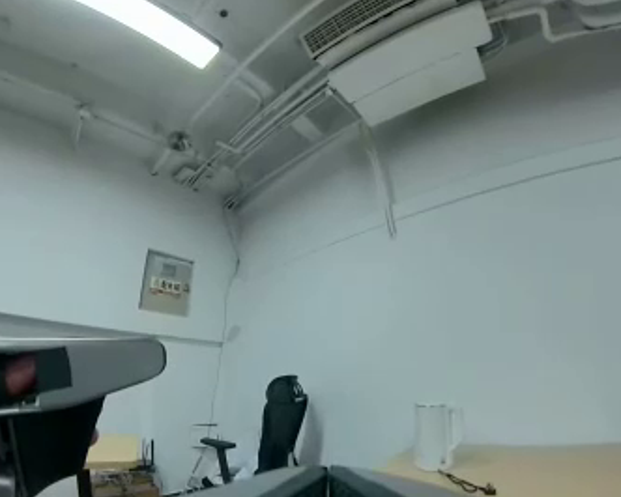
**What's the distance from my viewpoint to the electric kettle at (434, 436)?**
About 78.0 centimeters

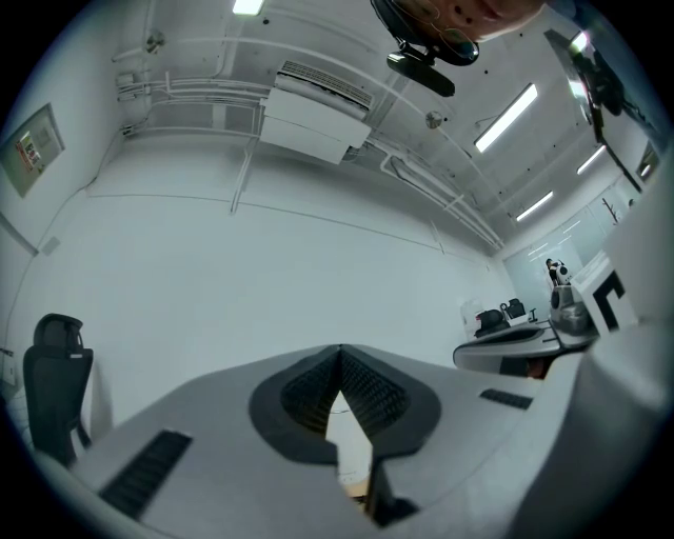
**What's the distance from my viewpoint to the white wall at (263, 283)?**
About 84.4 centimeters

